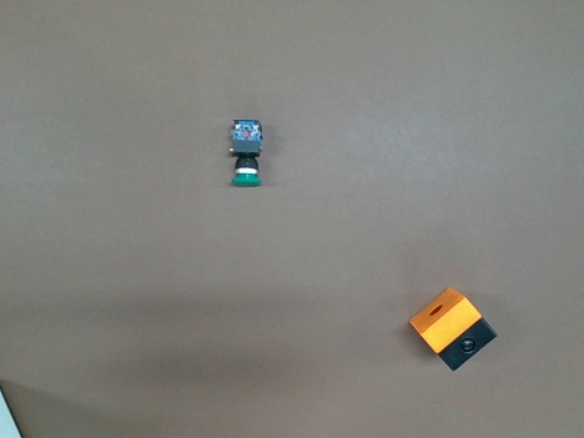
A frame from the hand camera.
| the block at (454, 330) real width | 7.1 cm |
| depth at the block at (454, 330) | 58.9 cm |
